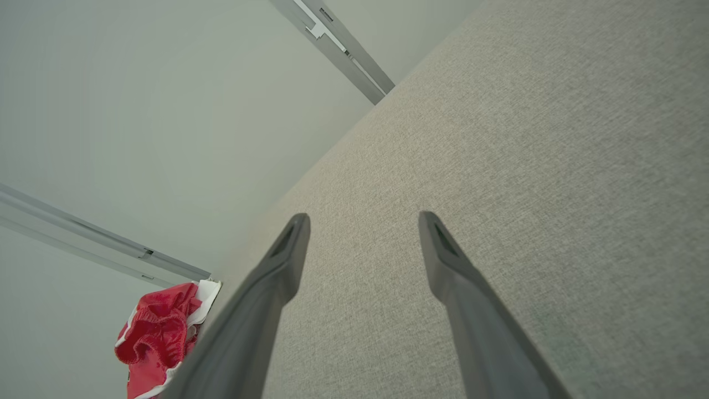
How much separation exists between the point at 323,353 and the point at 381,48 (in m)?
0.669

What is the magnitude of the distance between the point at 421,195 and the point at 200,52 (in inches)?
27.14

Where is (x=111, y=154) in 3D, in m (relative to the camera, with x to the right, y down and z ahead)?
(-0.719, -0.129, 0.783)

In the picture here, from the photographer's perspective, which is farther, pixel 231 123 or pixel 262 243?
pixel 231 123

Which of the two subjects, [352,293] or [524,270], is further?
[352,293]

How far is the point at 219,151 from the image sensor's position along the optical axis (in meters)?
0.801

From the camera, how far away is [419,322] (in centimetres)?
17.9

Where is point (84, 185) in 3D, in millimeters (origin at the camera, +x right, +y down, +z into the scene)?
(-863, -41, 838)

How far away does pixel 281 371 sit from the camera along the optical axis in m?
0.253

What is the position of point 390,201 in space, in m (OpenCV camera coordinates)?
(0.034, 0.003, 0.256)

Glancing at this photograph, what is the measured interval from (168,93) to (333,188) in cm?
61.9

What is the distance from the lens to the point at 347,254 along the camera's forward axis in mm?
264

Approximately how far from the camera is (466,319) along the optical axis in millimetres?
70

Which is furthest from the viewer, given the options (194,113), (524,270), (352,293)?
(194,113)

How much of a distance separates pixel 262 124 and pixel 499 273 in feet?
2.423

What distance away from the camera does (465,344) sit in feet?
0.223

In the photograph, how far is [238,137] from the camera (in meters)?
0.782

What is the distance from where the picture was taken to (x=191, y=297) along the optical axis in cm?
50.0

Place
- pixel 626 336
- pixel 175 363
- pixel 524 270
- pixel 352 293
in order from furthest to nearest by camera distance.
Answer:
pixel 175 363 → pixel 352 293 → pixel 524 270 → pixel 626 336

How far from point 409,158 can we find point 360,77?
512mm

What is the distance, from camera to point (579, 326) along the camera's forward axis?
124mm

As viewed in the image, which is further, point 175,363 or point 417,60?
point 417,60

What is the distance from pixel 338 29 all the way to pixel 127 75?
53.7 cm
